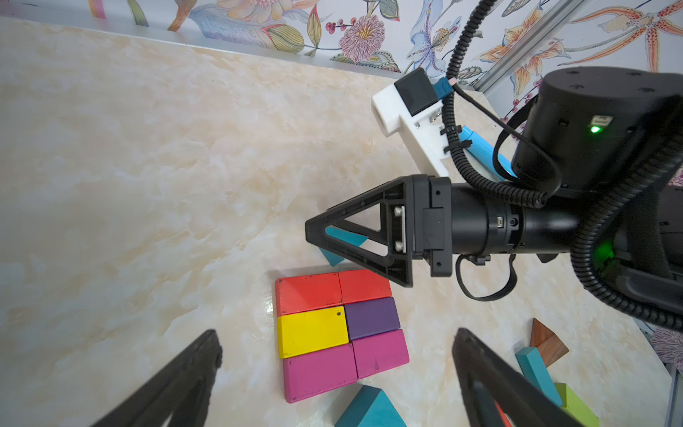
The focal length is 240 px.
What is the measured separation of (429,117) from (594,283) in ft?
0.49

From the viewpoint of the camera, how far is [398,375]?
0.24m

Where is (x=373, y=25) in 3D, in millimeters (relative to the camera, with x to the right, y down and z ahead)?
(63, -301, 422)

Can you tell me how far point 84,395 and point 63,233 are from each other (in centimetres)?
10.4

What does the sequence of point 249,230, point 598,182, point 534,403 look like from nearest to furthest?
point 534,403 → point 598,182 → point 249,230

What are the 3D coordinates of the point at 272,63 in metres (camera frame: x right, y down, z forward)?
(-0.095, -0.196, 0.347)

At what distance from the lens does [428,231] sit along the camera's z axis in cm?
15.2

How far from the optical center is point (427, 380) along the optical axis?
0.819 feet

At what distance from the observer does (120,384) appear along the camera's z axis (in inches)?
6.14

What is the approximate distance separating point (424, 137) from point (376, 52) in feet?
1.23

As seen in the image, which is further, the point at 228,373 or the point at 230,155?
the point at 230,155

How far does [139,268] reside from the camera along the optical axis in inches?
7.26

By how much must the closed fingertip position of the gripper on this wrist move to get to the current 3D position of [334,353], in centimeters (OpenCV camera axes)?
(-0.4, 6.7, 11.1)

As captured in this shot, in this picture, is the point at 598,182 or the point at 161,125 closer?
the point at 598,182

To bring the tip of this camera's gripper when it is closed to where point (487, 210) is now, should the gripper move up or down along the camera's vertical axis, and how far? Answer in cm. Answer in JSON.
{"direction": "up", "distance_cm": 4.9}

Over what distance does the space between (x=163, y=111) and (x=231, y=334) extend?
0.709 feet

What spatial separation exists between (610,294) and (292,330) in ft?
0.72

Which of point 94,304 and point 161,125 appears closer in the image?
point 94,304

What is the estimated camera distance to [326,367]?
0.20m

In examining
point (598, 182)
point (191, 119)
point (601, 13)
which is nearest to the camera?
point (598, 182)

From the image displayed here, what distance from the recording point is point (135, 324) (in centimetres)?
17.1

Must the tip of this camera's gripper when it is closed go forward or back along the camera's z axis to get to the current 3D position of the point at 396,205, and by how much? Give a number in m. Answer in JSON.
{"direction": "forward", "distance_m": 0.054}

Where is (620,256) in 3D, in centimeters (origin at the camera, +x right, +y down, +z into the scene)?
(17.3, 2.8, 14.6)

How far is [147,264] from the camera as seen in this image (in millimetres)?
188

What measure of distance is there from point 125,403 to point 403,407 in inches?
9.49

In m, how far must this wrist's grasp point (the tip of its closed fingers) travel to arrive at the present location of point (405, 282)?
0.07

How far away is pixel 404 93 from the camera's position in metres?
0.18
